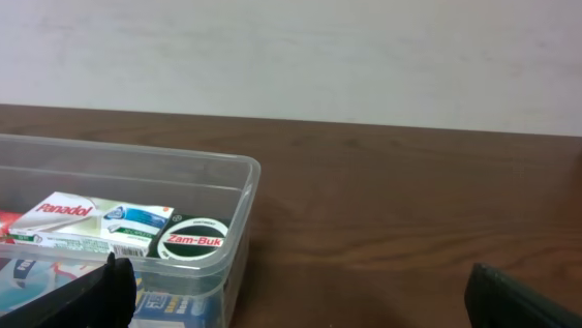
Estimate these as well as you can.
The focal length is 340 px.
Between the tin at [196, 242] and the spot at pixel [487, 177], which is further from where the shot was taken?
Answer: the spot at pixel [487, 177]
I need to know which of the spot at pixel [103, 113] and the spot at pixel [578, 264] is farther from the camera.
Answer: the spot at pixel [103, 113]
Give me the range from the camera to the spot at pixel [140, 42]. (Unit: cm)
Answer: approx. 56.2 cm
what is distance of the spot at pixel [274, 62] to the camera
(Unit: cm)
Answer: approx. 56.8 cm
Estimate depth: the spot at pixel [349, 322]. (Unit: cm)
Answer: approx. 27.2 cm
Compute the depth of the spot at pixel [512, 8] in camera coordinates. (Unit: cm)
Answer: approx. 50.9 cm
